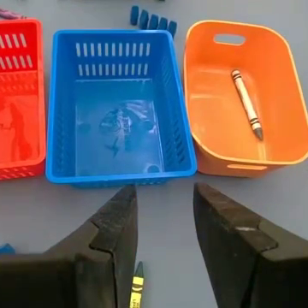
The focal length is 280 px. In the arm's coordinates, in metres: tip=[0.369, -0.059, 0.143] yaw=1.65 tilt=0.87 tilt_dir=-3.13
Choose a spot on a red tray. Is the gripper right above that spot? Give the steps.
Red tray: pixel (6, 120)
Going straight down, the gripper lands at: (136, 257)
Offset right in the picture ≈ -0.132 m
Offset up in the picture ≈ 0.125 m
Picture right, in the arm's axes = (cos(yaw), sin(yaw)) = (cos(1.65), sin(1.65)) = (-0.079, 0.997)
Picture up, in the arm's axes = (-sin(yaw), cos(yaw)) = (-0.997, -0.079)
Move = offset right · picture right + offset up · picture up = -0.132 · (-0.079, 0.997) + 0.125 · (-0.997, -0.079) = (-0.114, -0.141) m
Target = tip + move = (0.369, -0.059) + (-0.114, -0.141) = (0.255, -0.200) m
Length of the move = √((-0.114)² + (-0.141)²) = 0.181 m
Lined up (within 0.02 m)? 0.181 ≥ 0.02, so no
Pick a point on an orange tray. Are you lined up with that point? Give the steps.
Orange tray: pixel (282, 103)
Going straight down, the gripper lands at: (136, 257)
Offset right in the picture ≈ 0.138 m
Offset up in the picture ≈ 0.138 m
Picture right, in the arm's axes = (cos(yaw), sin(yaw)) = (cos(1.65), sin(1.65)) = (-0.079, 0.997)
Picture up, in the arm's axes = (-sin(yaw), cos(yaw)) = (-0.997, -0.079)
Move = offset right · picture right + offset up · picture up = 0.138 · (-0.079, 0.997) + 0.138 · (-0.997, -0.079) = (-0.148, 0.127) m
Target = tip + move = (0.369, -0.059) + (-0.148, 0.127) = (0.221, 0.068) m
Length of the move = √((-0.148)² + 0.127²) = 0.195 m
Lined up (within 0.02 m)? 0.195 ≥ 0.02, so no
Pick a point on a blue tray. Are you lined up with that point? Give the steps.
Blue tray: pixel (120, 102)
Going straight down, the gripper lands at: (136, 257)
Offset right in the picture ≈ -0.019 m
Offset up in the picture ≈ 0.155 m
Picture right, in the arm's axes = (cos(yaw), sin(yaw)) = (cos(1.65), sin(1.65)) = (-0.079, 0.997)
Picture up, in the arm's axes = (-sin(yaw), cos(yaw)) = (-0.997, -0.079)
Move = offset right · picture right + offset up · picture up = -0.019 · (-0.079, 0.997) + 0.155 · (-0.997, -0.079) = (-0.153, -0.031) m
Target = tip + move = (0.369, -0.059) + (-0.153, -0.031) = (0.216, -0.090) m
Length of the move = √((-0.153)² + (-0.031)²) = 0.156 m
Lined up (within 0.02 m)? 0.156 ≥ 0.02, so no
